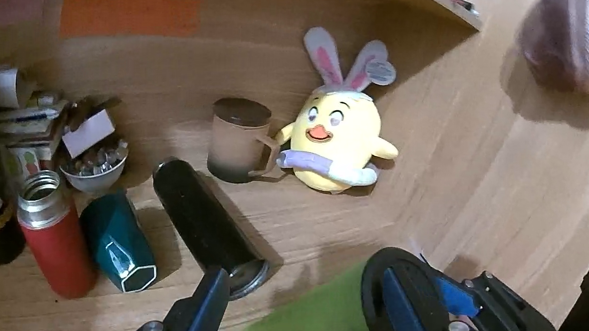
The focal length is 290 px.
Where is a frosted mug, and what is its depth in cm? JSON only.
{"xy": [240, 141], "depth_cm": 41.3}
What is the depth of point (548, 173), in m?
0.270
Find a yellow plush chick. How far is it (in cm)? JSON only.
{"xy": [340, 141], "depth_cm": 44.1}
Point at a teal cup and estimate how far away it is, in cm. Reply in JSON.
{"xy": [116, 241], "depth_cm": 23.5}
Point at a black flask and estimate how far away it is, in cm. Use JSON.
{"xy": [207, 222], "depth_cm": 29.9}
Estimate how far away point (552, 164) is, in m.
0.265
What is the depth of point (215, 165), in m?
0.445
